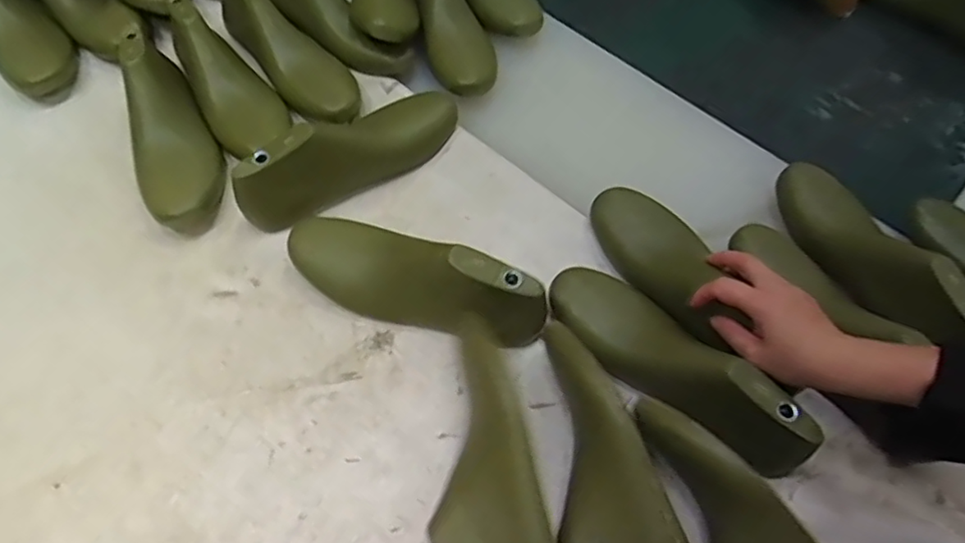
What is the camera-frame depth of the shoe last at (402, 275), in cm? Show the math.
Opposite edges: (288, 252), (548, 311)
Actual span across the view: about 23.9 cm
Span in pixels = sqrt((548 - 288)^2 + (311 - 252)^2) = 267 px
Focal length: about 620 px
Distance = focal length * actual span / span in pixels = 620 * 23.9 / 267 = 55.5 cm
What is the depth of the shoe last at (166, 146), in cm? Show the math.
Opposite edges: (143, 36), (193, 235)
Actual span across the view: about 21.2 cm
Span in pixels = sqrt((193 - 143)^2 + (235 - 36)^2) = 205 px
Distance = focal length * actual span / span in pixels = 620 * 21.2 / 205 = 64.1 cm
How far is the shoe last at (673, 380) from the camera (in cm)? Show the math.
Opposite edges: (552, 283), (811, 455)
Actual span across the view: about 26.5 cm
Span in pixels = sqrt((811 - 552)^2 + (455 - 283)^2) = 311 px
Distance = focal length * actual span / span in pixels = 620 * 26.5 / 311 = 52.8 cm
